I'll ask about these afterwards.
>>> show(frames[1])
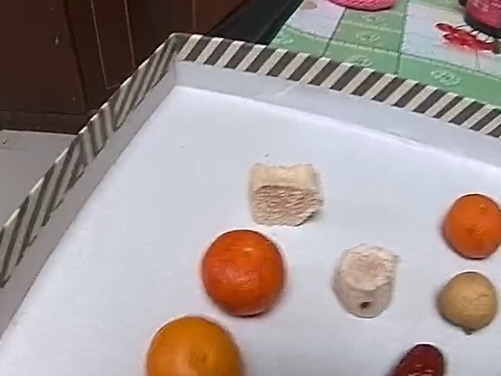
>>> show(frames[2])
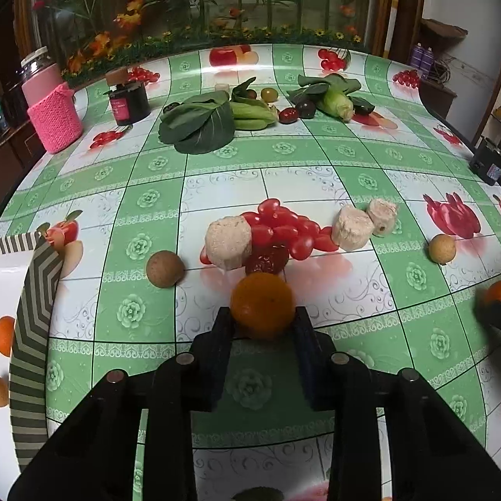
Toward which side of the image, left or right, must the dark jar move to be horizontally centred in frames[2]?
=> right
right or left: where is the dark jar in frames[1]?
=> right
